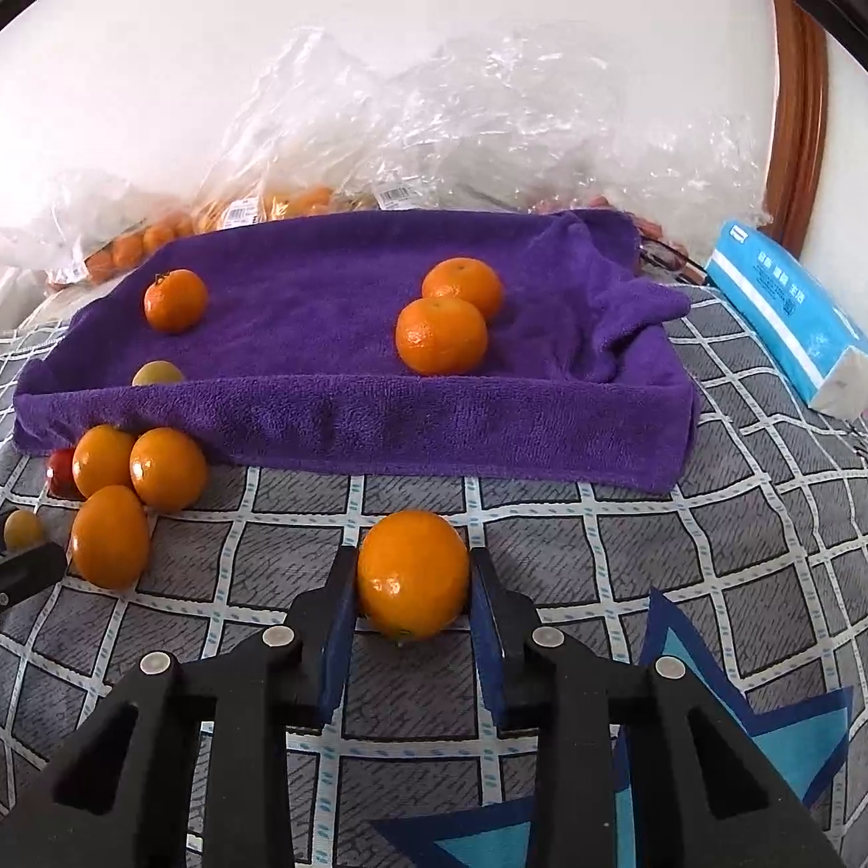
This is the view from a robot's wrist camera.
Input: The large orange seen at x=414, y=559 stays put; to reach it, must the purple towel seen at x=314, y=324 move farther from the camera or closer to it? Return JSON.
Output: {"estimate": "closer"}
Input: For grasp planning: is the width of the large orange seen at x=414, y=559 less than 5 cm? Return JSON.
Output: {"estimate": true}
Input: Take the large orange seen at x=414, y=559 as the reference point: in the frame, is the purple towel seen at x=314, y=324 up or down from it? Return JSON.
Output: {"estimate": "up"}
